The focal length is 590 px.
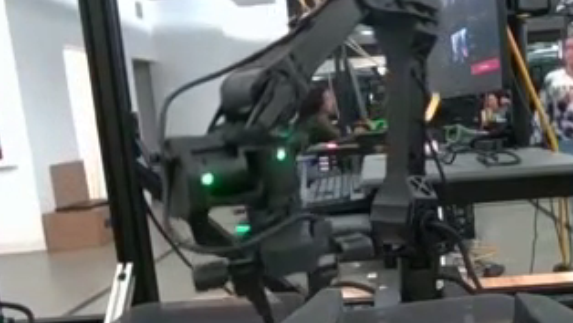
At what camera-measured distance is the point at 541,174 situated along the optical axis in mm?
1007

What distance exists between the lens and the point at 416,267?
0.677 m

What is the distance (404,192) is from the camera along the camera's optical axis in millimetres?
682

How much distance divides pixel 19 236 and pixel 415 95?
5154mm

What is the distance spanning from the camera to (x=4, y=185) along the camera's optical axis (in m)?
5.207

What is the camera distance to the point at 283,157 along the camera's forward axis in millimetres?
537

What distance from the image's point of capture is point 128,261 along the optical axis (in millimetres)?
739

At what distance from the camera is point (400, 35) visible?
2.232ft

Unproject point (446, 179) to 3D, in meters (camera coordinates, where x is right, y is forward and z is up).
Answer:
(0.293, 1.054, -0.033)

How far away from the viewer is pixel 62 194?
535.0 cm

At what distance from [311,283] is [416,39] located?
31.7cm

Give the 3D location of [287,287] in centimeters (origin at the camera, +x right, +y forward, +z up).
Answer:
(0.2, 54.3, -11.6)

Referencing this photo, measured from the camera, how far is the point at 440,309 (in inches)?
18.62

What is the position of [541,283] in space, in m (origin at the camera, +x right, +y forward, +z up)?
(0.332, 0.722, -0.158)
